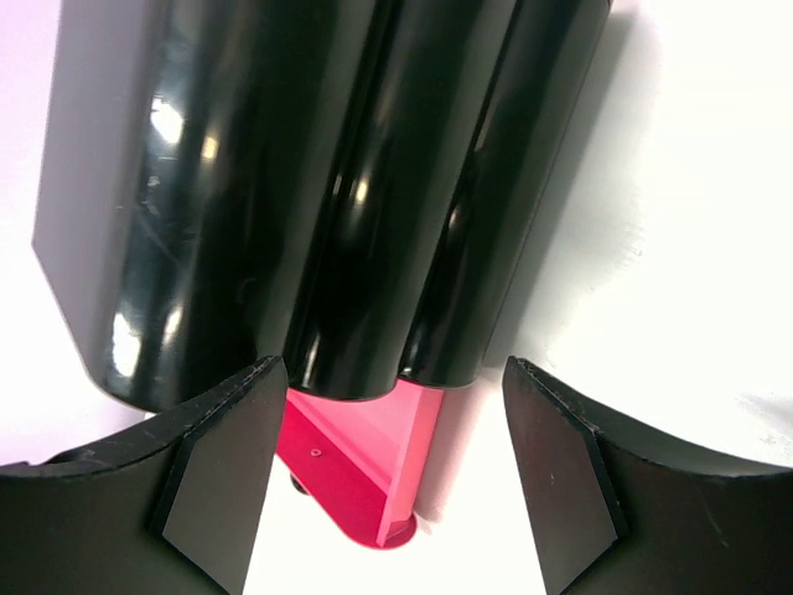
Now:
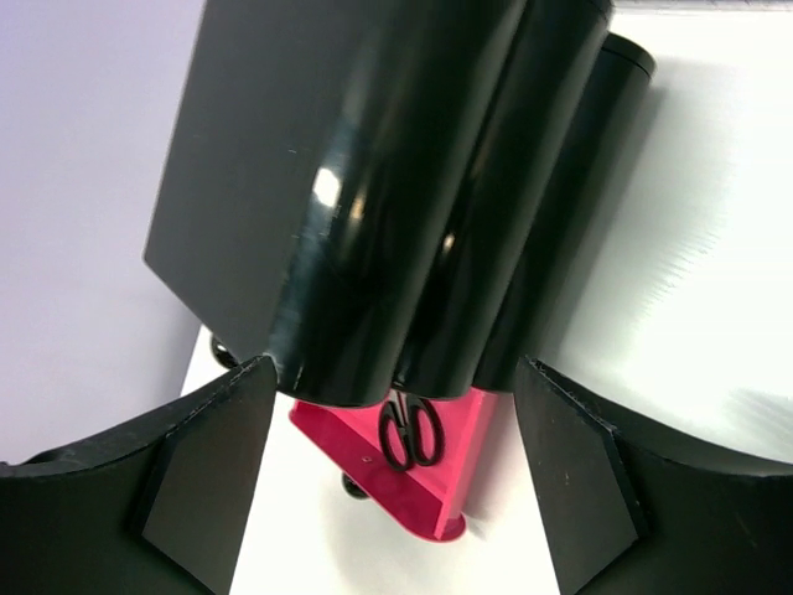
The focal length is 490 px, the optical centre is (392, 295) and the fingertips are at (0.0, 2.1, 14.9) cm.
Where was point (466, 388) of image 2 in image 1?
[390, 383]
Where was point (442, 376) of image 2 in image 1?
[360, 370]
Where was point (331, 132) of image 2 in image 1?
[163, 50]
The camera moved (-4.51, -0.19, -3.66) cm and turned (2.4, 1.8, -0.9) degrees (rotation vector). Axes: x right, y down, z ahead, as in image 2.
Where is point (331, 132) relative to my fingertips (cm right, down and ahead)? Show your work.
Same point in image 1: (163, 50)
Lens distortion: small
Corrected for the turn = (163, 50) rotated by (-2.4, -1.8, 0.9) degrees = (153, 68)
Shift in x = 153 − 331 = -178 px
Pixels from centre = 153 − 392 = -239 px
Depth = (focal length × move right − pixels from centre × move ahead) ÷ shift = (490 × (-4.51) − (-239) × (-3.66)) ÷ (-178) = (-2209.9 − 874.74) ÷ (-178) = -3084.64 ÷ (-178) = 17.3 cm
Right of the camera = (x − centre x) × depth ÷ focal length = (331 − 392) × 17.3 ÷ 490 = -2.2 cm
Down from the camera = (y − centre y) × depth ÷ focal length = (132 − 295) × 17.3 ÷ 490 = -5.8 cm
Offset = (right, down, depth) − fingertips = (-2.2, -5.8, 17.3) − (0.0, 2.1, 14.9) = (-2.2, -7.9, 2.4) cm
Between the fingers? no
